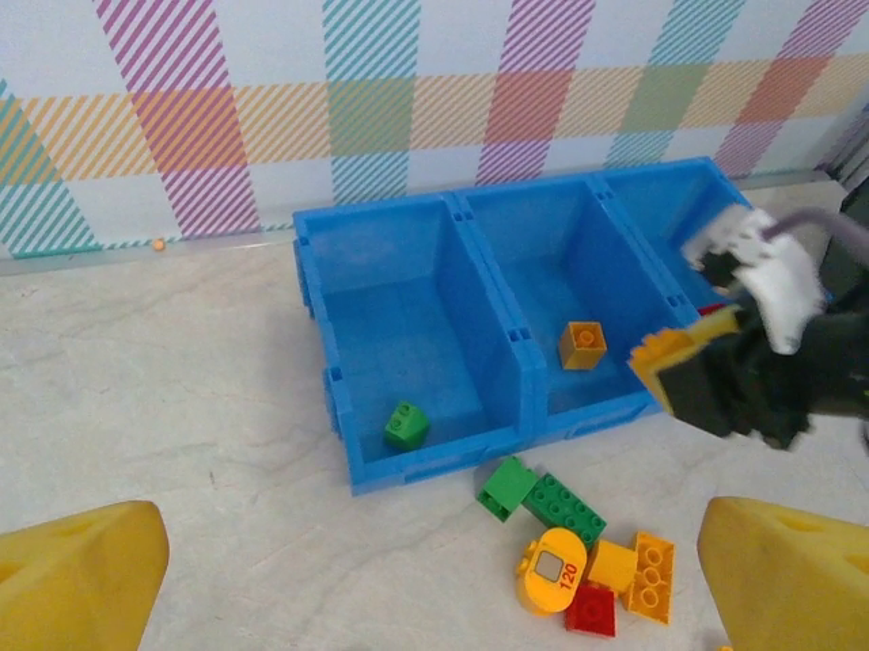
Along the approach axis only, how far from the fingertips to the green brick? 30.9 cm
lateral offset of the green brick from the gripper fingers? left 1.9 cm
